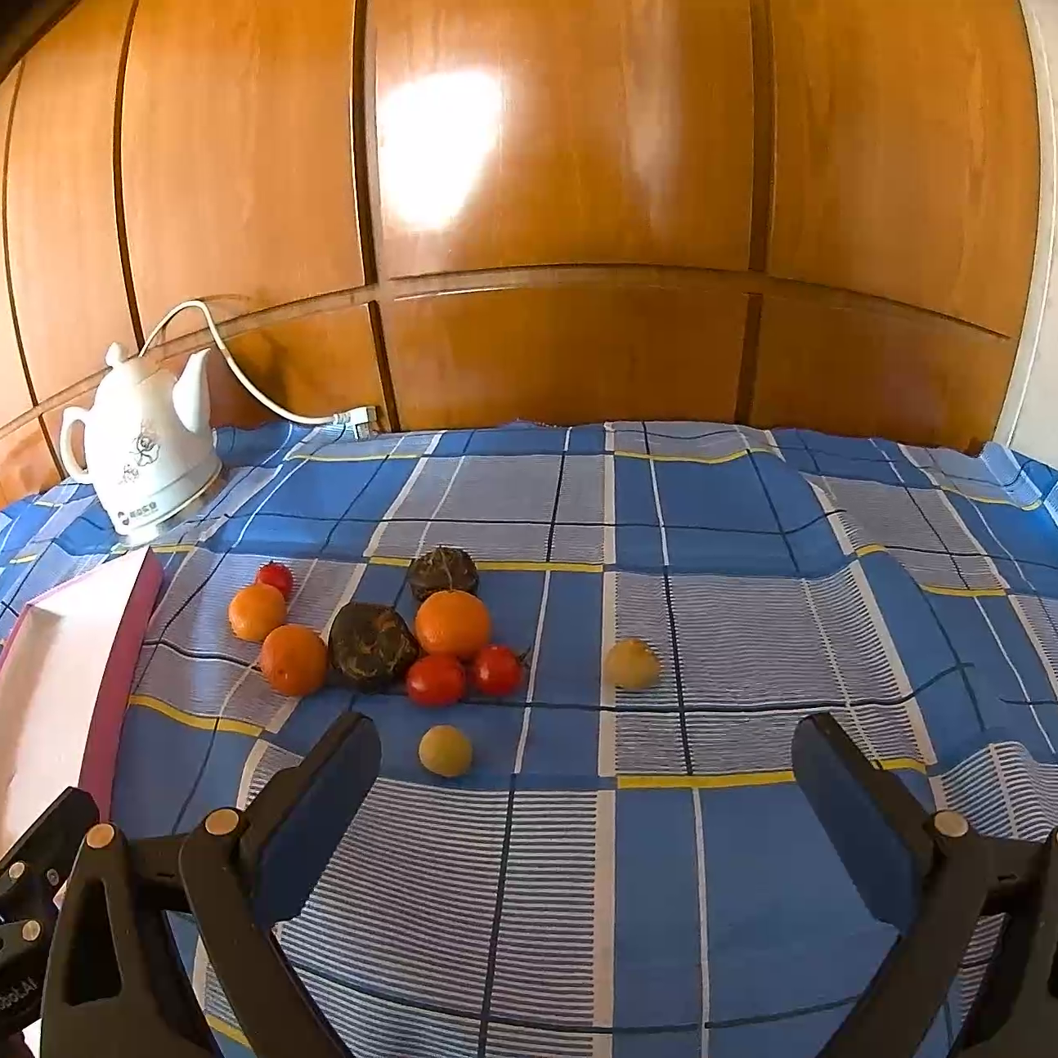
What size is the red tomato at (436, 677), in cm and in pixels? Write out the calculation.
Physical span ≈ 2.6 cm
Edge pixels: (436, 654), (436, 706)
Span in the image = 706 - 654 = 52 px
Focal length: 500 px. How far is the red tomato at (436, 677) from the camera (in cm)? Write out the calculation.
Depth = focal length · physical span / span in the image = 500 · 2.6 / 52 = 25.0 cm
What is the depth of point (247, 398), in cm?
49.8
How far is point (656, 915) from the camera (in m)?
0.159
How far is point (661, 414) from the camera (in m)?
0.523
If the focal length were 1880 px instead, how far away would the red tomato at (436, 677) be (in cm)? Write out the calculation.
Depth = focal length · physical span / span in the image = 1880 · 2.6 / 52 = 94.0 cm
